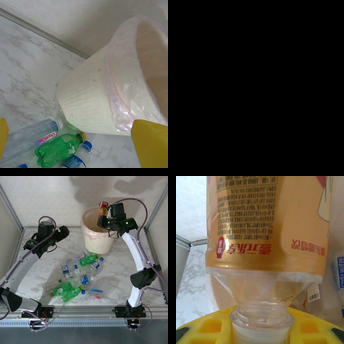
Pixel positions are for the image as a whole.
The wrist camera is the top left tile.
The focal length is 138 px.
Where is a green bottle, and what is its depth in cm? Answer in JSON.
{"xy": [58, 148], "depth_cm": 35.1}
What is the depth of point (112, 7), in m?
0.410
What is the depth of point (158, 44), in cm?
37.2
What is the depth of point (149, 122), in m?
0.085
